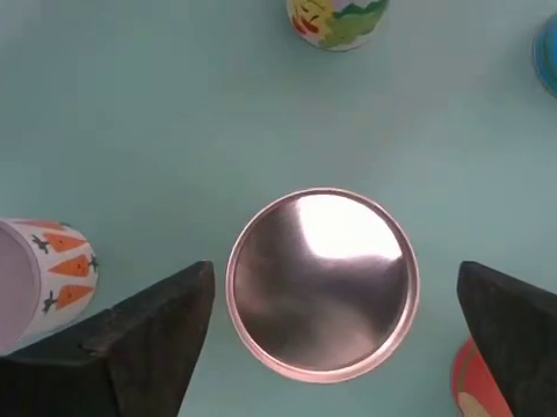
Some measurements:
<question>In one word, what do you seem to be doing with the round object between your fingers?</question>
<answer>Grasping</answer>
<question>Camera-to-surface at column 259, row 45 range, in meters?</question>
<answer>0.234 meters</answer>
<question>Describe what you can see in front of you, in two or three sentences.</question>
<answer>A round, shiny object with a raised rim, like the end of a can, sits between my two dark gripper fingers on a pale blue-green surface. To the left is a cylinder lying on its side with orange carrots printed on it, and at the top is part of another one with a colourful printed label. Part of a red object shows at the lower right, and a bit of something blue is at the right edge.</answer>
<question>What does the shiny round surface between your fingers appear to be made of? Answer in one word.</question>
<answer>Metal</answer>
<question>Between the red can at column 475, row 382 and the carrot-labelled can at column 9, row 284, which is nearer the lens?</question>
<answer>the carrot-labelled can</answer>
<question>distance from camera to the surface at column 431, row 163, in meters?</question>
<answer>0.232 meters</answer>
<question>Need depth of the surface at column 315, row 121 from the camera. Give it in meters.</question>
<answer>0.232 meters</answer>
